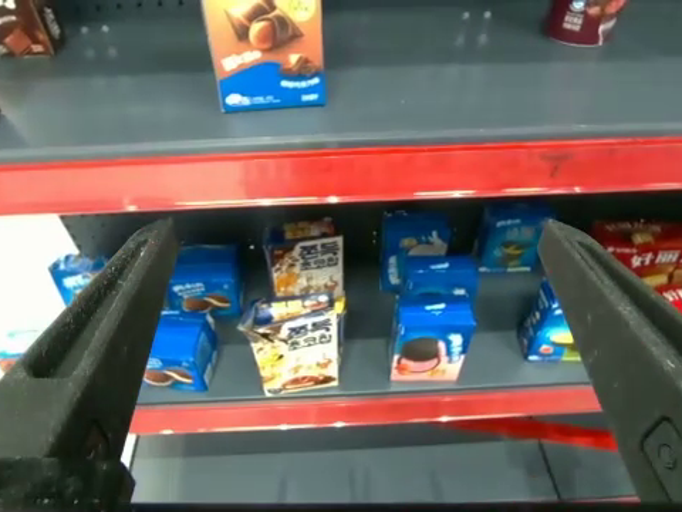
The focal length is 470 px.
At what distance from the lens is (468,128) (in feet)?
1.133

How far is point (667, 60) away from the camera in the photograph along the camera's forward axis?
0.435 meters

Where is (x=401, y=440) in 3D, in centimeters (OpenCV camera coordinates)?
(11.9, 37.5, 96.3)

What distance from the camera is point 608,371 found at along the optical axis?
0.100m

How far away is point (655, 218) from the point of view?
0.752 m

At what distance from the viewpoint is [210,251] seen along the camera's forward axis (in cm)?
70.5

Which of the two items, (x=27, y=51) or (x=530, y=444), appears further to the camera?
(x=530, y=444)

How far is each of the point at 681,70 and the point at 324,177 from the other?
33.4 centimetres

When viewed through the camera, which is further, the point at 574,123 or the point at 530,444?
the point at 530,444

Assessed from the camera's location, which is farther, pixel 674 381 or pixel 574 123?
pixel 574 123

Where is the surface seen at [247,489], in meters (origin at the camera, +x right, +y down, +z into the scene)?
(-0.183, 0.452, 0.897)

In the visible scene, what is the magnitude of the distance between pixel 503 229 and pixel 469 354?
18.6 centimetres

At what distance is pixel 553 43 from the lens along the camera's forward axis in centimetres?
45.9

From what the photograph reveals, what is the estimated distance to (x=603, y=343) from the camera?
3.98 inches

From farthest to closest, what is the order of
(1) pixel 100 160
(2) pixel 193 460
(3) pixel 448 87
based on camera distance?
(2) pixel 193 460, (3) pixel 448 87, (1) pixel 100 160

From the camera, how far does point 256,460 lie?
934mm

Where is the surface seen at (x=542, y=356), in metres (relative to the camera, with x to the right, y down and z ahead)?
(0.272, 0.137, 0.655)

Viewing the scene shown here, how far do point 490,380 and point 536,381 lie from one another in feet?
0.201

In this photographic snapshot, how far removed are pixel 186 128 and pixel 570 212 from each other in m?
0.606

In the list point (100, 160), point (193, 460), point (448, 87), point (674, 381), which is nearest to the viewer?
point (674, 381)

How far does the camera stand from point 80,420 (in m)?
0.073

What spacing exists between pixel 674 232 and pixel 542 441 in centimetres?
49.1

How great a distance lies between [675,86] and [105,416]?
481mm
